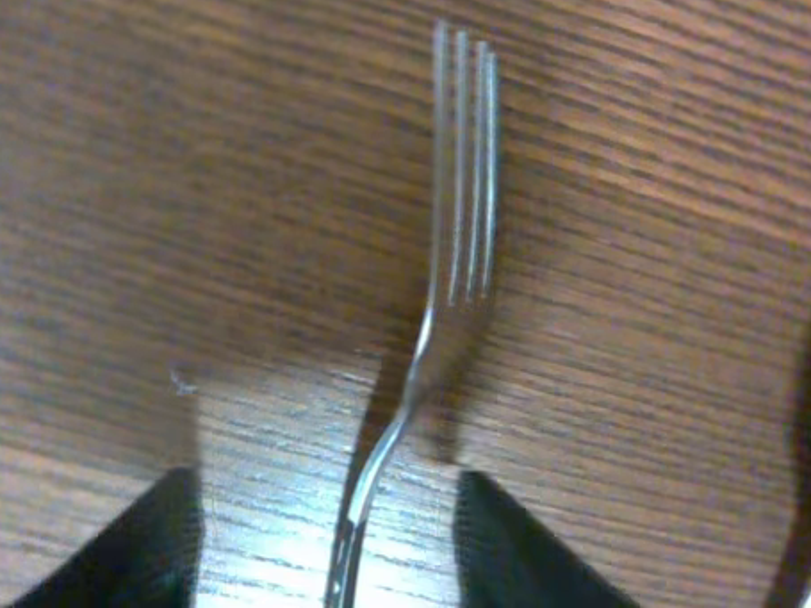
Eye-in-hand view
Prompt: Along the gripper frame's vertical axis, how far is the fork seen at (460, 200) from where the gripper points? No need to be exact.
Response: Move the gripper 4 cm up.

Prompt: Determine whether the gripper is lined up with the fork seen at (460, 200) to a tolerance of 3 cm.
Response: no

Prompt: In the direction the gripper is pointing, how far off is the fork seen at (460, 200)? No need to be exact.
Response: Around 2 cm to go.

